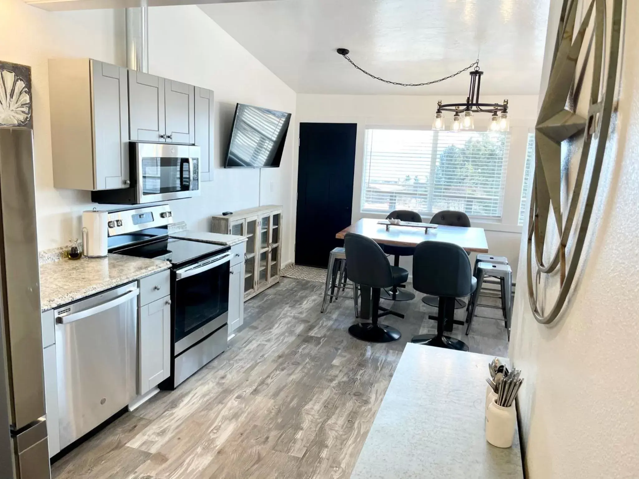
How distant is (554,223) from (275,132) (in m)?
4.49

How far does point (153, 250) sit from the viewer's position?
3248mm

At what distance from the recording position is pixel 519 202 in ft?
18.4

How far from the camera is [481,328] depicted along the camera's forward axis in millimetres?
4570

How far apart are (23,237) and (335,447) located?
1.93m

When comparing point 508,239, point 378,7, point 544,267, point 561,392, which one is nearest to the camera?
point 561,392

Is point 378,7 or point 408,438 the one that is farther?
point 378,7

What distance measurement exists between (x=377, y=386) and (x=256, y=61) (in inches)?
147

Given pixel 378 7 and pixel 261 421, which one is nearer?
pixel 261 421

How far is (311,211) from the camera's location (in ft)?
21.3

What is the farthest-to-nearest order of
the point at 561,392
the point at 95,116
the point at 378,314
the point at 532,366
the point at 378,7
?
1. the point at 378,314
2. the point at 378,7
3. the point at 95,116
4. the point at 532,366
5. the point at 561,392

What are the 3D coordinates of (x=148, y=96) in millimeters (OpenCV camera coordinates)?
(-1137, -954, 3025)

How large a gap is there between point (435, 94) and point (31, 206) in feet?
16.7

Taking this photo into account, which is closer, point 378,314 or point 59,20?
point 59,20

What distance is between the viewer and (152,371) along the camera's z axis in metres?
2.87

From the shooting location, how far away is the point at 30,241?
1.46 metres

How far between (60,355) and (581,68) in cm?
238

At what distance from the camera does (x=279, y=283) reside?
18.8 feet

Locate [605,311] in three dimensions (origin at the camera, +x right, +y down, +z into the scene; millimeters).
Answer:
(426, 108, 676)

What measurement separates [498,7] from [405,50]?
3.68 ft

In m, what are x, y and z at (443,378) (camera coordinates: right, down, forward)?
(0.47, 0.53, 1.72)

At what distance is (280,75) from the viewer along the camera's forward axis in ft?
18.3

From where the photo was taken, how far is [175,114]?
3.32 metres
